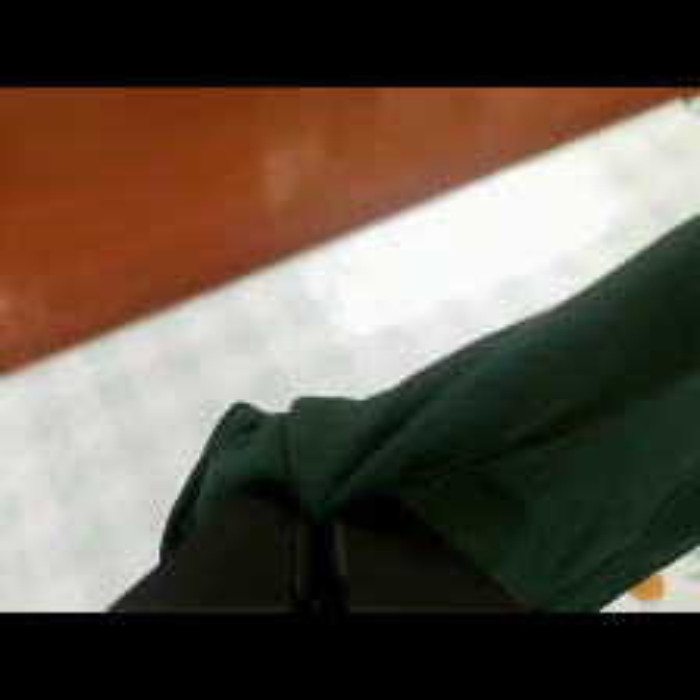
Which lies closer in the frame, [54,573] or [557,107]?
[54,573]

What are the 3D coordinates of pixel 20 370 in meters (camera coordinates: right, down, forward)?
(-0.349, 0.009, 0.858)

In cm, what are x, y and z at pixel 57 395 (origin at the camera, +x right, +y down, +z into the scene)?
(-29.9, 3.7, 83.8)

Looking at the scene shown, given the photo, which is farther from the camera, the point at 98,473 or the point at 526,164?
the point at 526,164

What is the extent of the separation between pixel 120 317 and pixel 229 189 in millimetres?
204

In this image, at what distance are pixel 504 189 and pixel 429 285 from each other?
0.629 feet

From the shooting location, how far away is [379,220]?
3.152 feet

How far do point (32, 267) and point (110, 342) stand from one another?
0.131m

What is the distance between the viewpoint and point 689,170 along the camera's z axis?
983 millimetres

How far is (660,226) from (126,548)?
2.401ft

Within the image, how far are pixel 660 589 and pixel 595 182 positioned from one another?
1.753 feet

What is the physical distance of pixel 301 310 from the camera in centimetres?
88.6

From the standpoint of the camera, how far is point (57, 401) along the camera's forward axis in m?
0.833

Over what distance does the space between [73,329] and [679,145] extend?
2.705ft

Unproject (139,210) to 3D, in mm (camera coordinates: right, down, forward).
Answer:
(-221, -179, 887)

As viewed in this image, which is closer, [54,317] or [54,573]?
[54,573]

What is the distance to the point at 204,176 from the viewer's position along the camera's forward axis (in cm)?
88.9

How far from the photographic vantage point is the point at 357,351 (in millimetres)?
851

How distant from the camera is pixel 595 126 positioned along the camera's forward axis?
104.5 cm

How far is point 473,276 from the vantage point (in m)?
0.901

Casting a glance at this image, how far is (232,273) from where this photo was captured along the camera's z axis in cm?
92.5
